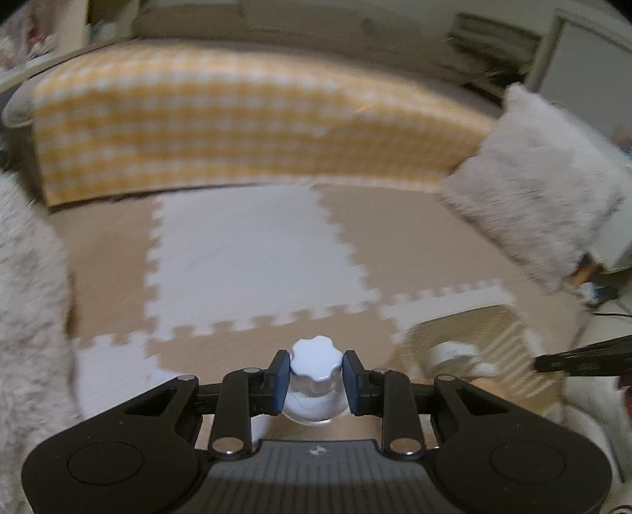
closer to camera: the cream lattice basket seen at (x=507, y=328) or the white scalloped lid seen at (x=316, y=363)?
The nearer to the camera, of the cream lattice basket seen at (x=507, y=328) and the white scalloped lid seen at (x=316, y=363), is the white scalloped lid.
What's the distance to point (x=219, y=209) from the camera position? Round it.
Point (x=219, y=209) lies at roughly 47 cm from the camera.
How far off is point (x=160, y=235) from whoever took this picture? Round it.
The distance between the camera and point (x=160, y=235) comes out to 40 cm.
